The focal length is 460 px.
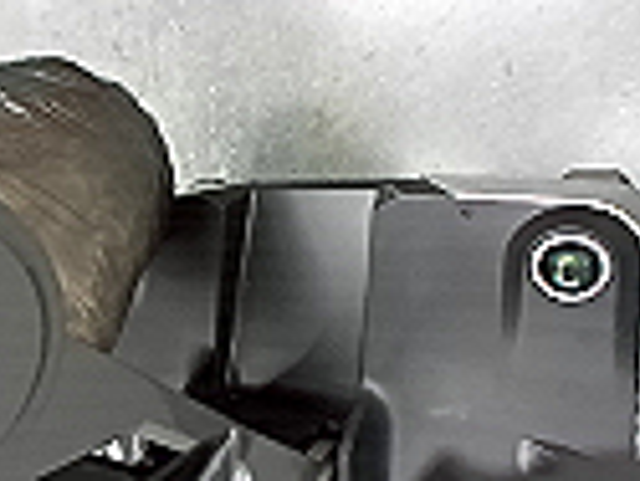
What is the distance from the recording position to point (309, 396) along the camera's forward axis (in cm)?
51.7

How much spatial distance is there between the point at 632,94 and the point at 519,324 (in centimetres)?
37.8

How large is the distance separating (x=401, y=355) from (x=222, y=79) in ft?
2.089

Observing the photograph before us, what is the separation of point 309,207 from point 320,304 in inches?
4.57

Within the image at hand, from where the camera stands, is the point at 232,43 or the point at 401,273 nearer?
the point at 401,273

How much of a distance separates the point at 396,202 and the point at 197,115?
58.1 centimetres

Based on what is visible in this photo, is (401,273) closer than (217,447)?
No

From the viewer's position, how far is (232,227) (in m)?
0.566

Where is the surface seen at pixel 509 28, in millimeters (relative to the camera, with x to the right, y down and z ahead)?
(255, -287, 625)

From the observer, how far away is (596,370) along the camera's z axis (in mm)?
360

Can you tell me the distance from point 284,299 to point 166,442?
10.74 inches

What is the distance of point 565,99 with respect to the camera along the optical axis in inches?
23.70

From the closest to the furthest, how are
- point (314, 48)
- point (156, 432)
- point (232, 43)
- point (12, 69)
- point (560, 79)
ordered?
point (156, 432)
point (12, 69)
point (560, 79)
point (314, 48)
point (232, 43)

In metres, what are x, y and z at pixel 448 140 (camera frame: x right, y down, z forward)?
(0.186, -0.145, 0.674)

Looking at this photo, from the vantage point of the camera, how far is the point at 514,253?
0.387m

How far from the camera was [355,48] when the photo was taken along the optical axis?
2.379 ft

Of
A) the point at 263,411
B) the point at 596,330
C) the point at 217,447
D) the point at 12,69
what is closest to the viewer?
the point at 217,447

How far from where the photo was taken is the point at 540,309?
0.378m

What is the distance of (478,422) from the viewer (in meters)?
0.399

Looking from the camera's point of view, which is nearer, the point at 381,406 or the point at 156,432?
the point at 156,432

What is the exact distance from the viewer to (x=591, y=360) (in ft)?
1.184

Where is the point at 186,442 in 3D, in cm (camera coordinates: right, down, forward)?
(-8.3, 12.7, 28.9)

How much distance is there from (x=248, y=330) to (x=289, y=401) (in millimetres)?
99
